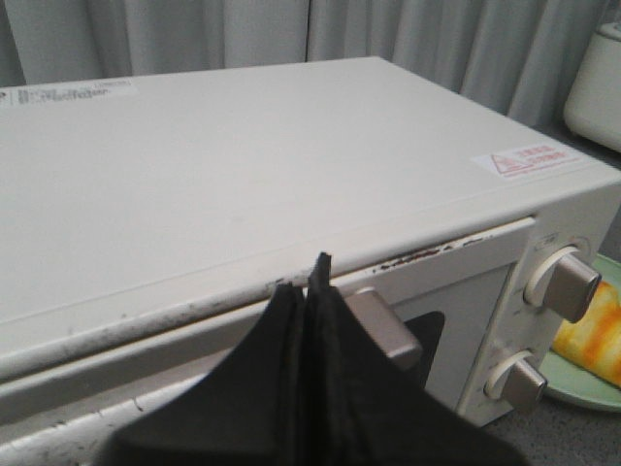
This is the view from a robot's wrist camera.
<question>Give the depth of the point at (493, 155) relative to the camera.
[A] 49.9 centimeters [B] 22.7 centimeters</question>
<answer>[B]</answer>
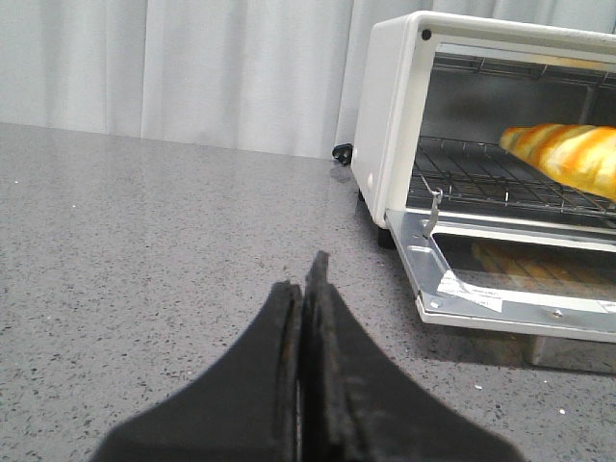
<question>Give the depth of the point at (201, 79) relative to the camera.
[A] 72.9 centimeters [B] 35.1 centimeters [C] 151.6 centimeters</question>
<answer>[A]</answer>
